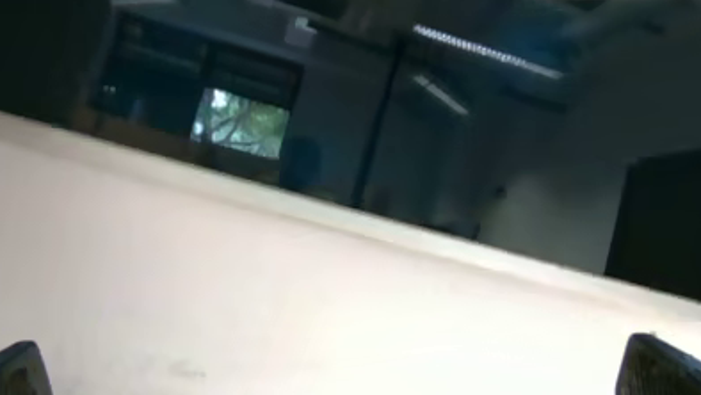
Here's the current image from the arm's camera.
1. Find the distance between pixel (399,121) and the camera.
Around 731 mm
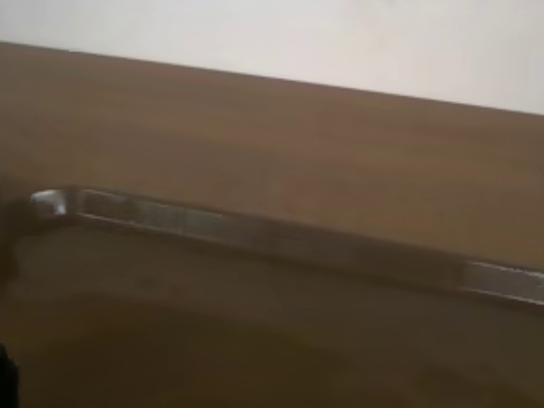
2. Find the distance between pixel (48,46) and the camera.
Around 702 mm
